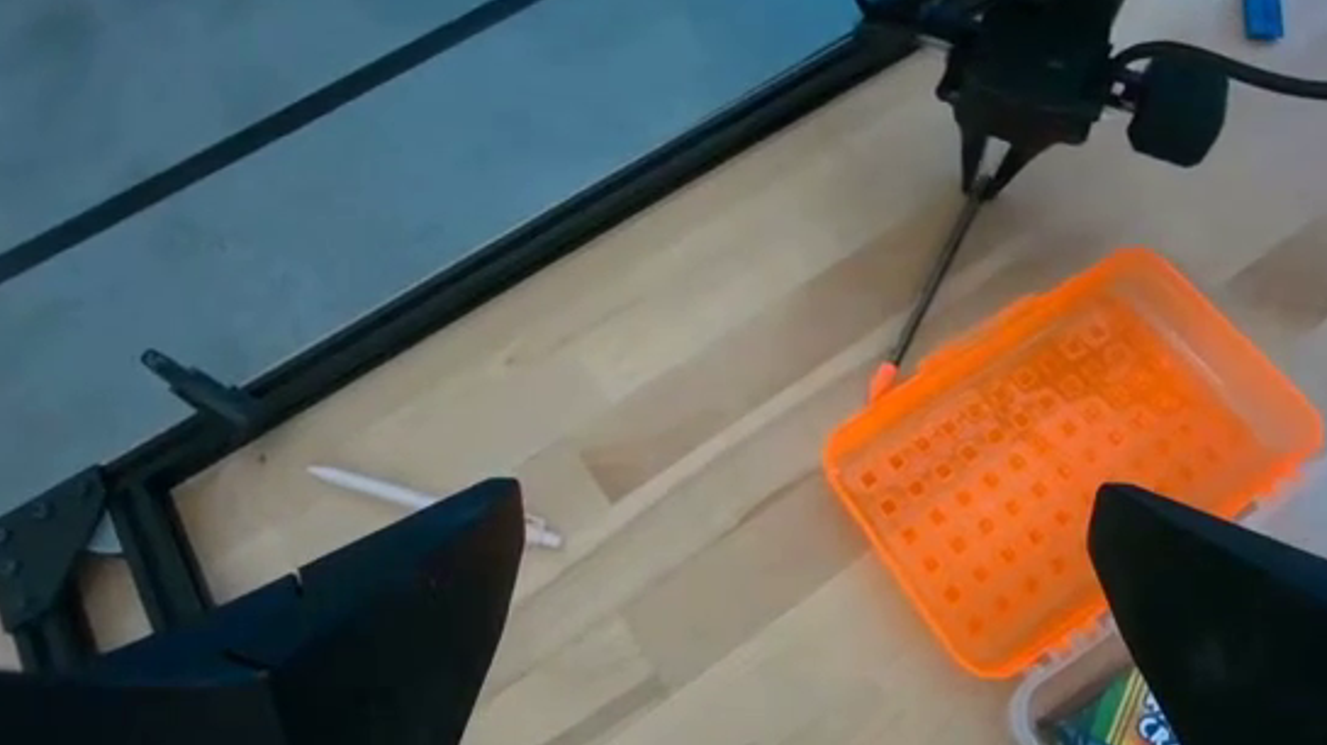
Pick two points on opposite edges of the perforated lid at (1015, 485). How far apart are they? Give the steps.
Physical size ≈ 21.5 cm
Opposite edges: (895, 576), (1230, 325)
Size in pixels = √((1230 − 895)² + (576 − 325)²) = 419 px
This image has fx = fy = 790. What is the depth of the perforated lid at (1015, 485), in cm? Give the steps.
Distance from the camera = focal length × physical size / size in pixels = 790 × 21.5 / 419 = 40.5 cm
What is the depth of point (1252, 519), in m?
0.38
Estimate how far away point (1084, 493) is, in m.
0.39
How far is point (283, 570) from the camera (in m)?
0.40
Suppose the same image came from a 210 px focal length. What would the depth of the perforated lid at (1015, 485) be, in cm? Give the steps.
Distance from the camera = focal length × physical size / size in pixels = 210 × 21.5 / 419 = 10.8 cm
